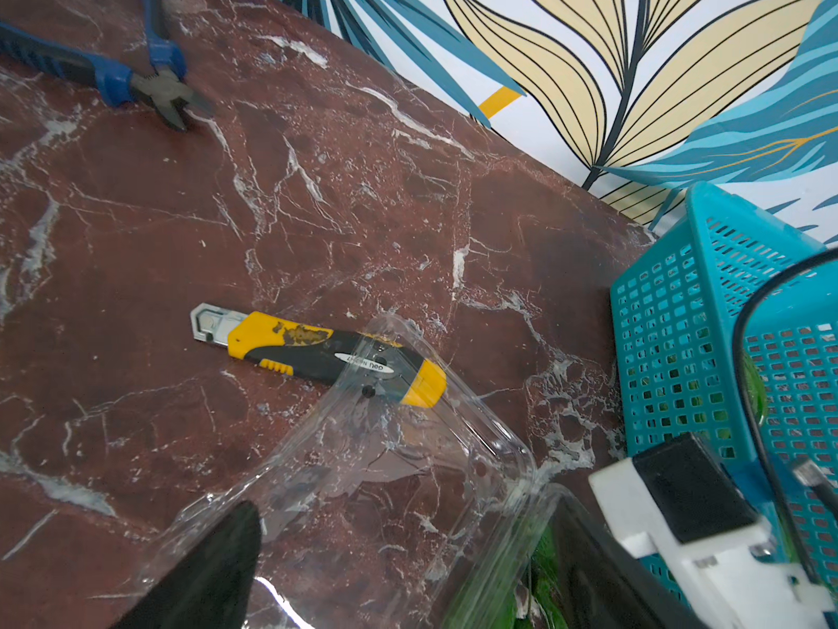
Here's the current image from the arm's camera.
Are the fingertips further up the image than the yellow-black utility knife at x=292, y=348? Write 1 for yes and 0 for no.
0
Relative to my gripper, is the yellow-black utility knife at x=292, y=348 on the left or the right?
left
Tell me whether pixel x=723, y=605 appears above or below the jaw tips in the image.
below
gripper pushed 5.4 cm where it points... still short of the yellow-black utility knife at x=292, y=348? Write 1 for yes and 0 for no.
1
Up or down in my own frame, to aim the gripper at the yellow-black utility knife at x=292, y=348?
down
